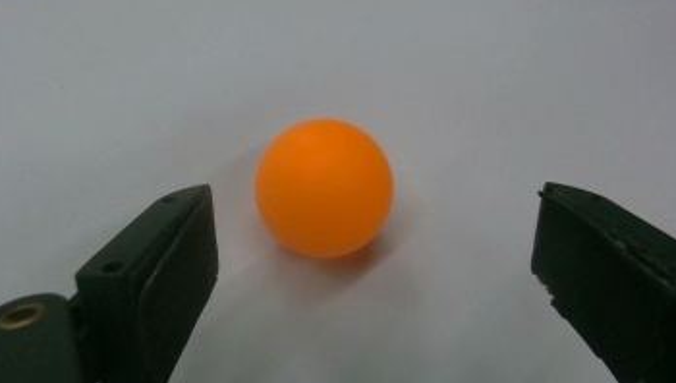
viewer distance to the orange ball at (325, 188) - 10.6 centimeters.
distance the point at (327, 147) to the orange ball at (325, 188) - 1.1 centimeters.
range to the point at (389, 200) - 11.7 centimeters.
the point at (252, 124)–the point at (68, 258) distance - 7.4 centimeters.
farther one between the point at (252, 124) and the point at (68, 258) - The point at (252, 124).
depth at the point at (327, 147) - 10.8 centimeters.
